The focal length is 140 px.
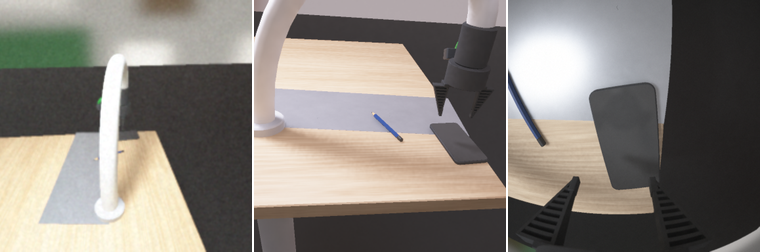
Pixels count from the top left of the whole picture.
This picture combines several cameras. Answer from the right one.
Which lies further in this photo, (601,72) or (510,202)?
(510,202)

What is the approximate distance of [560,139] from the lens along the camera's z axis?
174mm

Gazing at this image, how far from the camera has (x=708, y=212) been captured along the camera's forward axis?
4.419 feet

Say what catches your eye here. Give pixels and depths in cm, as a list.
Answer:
- pencil [522,108]: 14.6 cm
- phone [628,133]: 16.5 cm

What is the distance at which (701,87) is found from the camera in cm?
76.6

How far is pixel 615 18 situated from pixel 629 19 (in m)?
0.016

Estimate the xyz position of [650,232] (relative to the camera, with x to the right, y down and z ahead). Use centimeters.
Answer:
(23.5, 138.7, 145.1)

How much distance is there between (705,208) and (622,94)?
1.732 metres

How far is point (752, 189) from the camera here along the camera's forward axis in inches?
50.78

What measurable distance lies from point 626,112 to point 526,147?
0.173 m

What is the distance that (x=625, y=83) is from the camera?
15.0 centimetres

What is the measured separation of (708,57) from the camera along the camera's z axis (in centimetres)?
69.3

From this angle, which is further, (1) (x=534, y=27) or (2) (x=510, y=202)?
(2) (x=510, y=202)

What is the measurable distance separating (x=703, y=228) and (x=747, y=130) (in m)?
1.664

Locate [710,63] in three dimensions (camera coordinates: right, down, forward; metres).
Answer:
(0.467, -0.377, 0.707)

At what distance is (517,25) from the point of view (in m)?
0.105

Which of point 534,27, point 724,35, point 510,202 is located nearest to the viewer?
point 534,27

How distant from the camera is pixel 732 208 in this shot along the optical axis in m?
1.411
